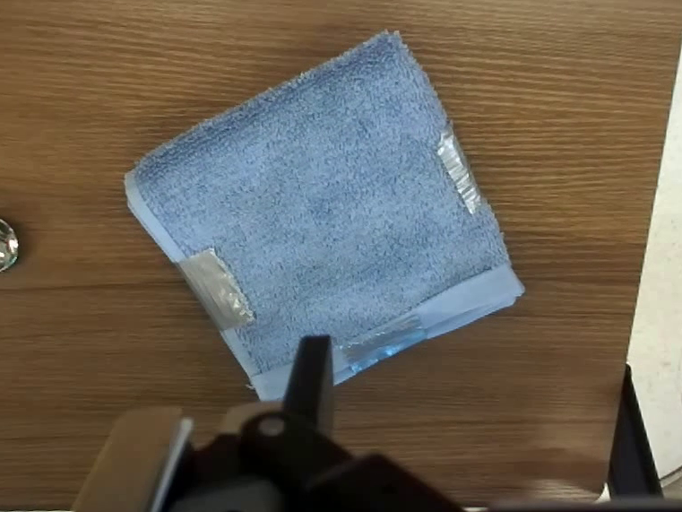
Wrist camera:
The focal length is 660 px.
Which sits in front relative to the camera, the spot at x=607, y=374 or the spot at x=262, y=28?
The spot at x=262, y=28.
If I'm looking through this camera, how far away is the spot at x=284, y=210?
37.9cm.
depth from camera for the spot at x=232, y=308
40.1cm.
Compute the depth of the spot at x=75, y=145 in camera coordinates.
39.1cm.
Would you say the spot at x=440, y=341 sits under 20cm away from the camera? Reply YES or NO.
NO.
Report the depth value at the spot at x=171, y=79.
37.9cm.
